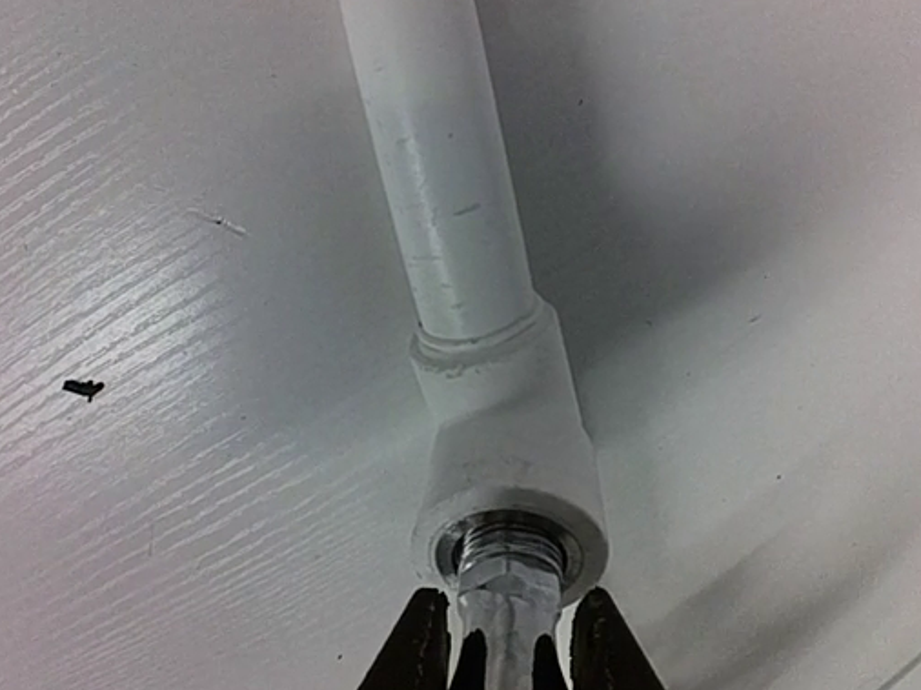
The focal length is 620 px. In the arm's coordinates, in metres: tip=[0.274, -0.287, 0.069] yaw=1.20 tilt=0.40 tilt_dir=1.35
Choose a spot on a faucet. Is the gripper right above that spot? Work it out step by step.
Faucet: pixel (499, 563)
Going straight down, the gripper lands at: (519, 610)
Gap right in the picture ≈ 0.001 m
Gap up in the picture ≈ 0.000 m
Picture right, in the arm's axes = (cos(yaw), sin(yaw)) = (cos(1.20), sin(1.20)) = (0.362, 0.932)
Picture up, in the arm's axes = (-sin(yaw), cos(yaw)) = (-0.932, 0.362)
Move = gap right * picture right + gap up * picture up = 0.001 * (0.362, 0.932) + 0.000 * (-0.932, 0.362) = (0.000, 0.001) m
New position = tip + move = (0.274, -0.287) + (0.000, 0.001) = (0.274, -0.286) m
Length of the move = sqrt(0.000^2 + 0.001^2) = 0.001 m
Lined up (within 0.02 m)? 0.001 < 0.02, so yes
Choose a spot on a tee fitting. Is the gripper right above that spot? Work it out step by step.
Tee fitting: pixel (506, 437)
Going straight down, the gripper lands at: (519, 610)
Gap right in the picture ≈ 0.011 m, ignoring height (the point only appears left of the landing spot because of the viewpoint)
Gap up in the picture ≈ 0.012 m
Picture right, in the arm's axes = (cos(yaw), sin(yaw)) = (cos(1.20), sin(1.20)) = (0.362, 0.932)
Picture up, in the arm's axes = (-sin(yaw), cos(yaw)) = (-0.932, 0.362)
Move = gap right * picture right + gap up * picture up = 0.011 * (0.362, 0.932) + 0.012 * (-0.932, 0.362) = (-0.007, 0.015) m
New position = tip + move = (0.274, -0.287) + (-0.007, 0.015) = (0.267, -0.272) m
Length of the move = sqrt((-0.007)^2 + 0.015^2) = 0.017 m
Lined up (within 0.02 m)? 0.017 < 0.02, so yes
